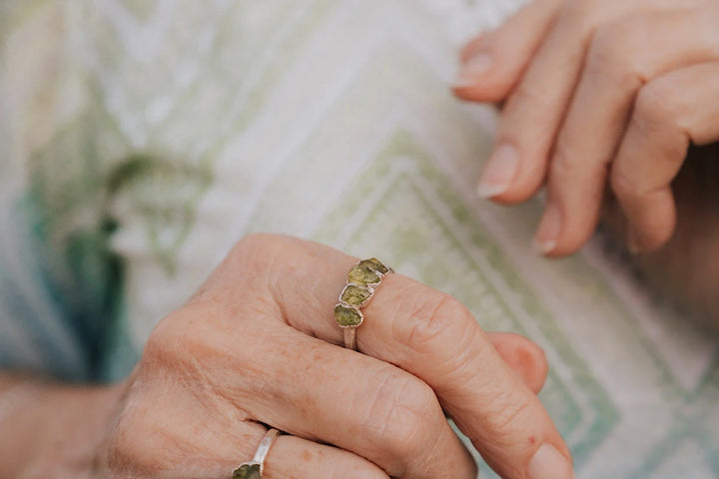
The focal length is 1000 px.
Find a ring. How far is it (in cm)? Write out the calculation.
Position in the image: (358, 296)
Edges: (345, 346), (373, 257)
Size in pixels = sqrt((373 - 345)^2 + (346 - 257)^2) = 93 px
Real size ≈ 2.0 cm
Distance from the camera = focal length * real size / size in pixels = 1000 * 2.0 / 93 = 21.5 cm
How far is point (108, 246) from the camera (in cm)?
31.1
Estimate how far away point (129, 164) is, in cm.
29.5
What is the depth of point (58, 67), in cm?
29.9
